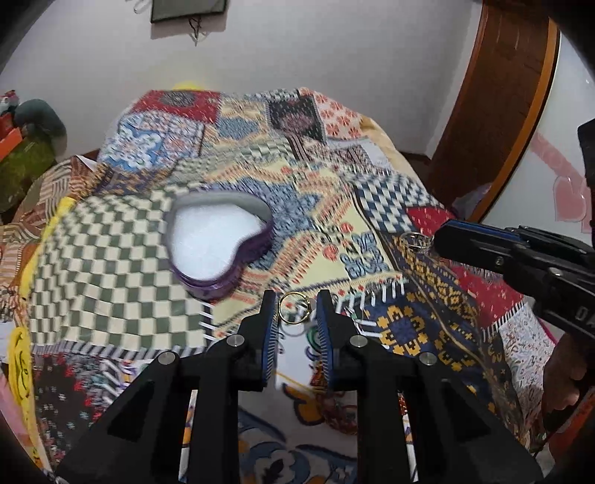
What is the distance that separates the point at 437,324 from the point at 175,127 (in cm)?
56.4

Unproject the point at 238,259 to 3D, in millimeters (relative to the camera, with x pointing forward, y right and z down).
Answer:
(178, -48, 15)

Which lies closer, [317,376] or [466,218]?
[317,376]

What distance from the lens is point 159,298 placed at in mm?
164

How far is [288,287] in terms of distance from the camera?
0.526 ft

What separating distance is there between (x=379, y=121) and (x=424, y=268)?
1.706 metres

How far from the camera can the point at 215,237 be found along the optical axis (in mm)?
187

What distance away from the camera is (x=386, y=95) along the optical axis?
1353 mm

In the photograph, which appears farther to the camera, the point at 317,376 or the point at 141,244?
the point at 141,244

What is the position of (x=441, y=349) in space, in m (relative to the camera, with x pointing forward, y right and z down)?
(0.134, 0.109, 0.082)

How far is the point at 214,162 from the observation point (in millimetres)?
349

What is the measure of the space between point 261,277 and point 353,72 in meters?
1.546

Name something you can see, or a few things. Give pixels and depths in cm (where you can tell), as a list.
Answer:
- gold ring (294, 307)
- silver ring (415, 240)
- heart-shaped tin (218, 244): 18.2 cm

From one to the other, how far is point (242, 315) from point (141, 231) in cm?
13.9

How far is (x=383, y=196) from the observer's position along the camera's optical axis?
0.945ft

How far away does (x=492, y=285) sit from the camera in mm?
216

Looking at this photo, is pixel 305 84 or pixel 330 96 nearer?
pixel 305 84

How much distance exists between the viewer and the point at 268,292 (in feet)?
0.383
